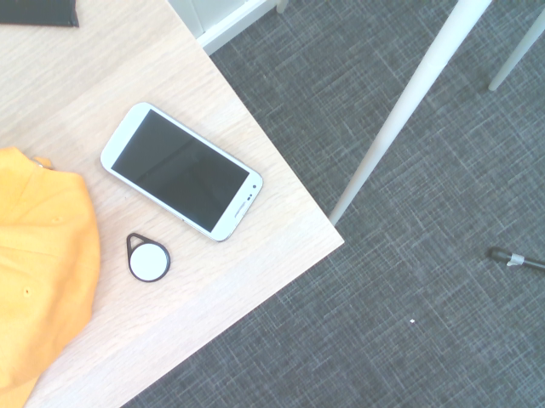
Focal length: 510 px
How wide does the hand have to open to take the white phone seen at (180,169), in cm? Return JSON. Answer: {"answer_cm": 7.2}
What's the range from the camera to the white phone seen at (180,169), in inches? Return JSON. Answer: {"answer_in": 18.4}
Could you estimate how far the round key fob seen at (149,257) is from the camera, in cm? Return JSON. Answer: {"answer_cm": 46.9}
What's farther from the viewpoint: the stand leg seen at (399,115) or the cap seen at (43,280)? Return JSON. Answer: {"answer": "stand leg"}
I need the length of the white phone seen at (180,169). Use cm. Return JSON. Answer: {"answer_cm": 13.9}
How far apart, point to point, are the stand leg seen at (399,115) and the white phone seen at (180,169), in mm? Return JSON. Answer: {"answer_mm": 251}
